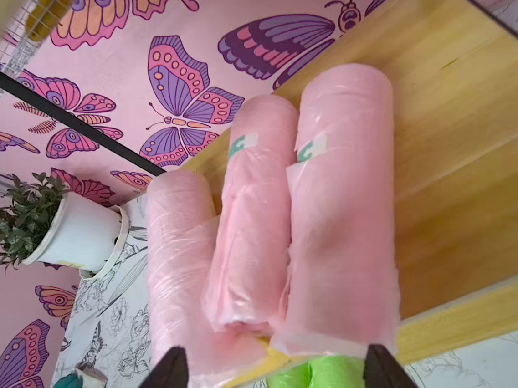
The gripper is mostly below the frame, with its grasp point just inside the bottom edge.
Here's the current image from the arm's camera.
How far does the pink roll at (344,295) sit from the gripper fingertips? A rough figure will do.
41 mm
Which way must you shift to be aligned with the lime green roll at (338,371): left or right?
right
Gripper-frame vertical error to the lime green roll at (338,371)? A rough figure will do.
down: 159 mm
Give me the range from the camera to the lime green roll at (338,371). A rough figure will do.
262 mm
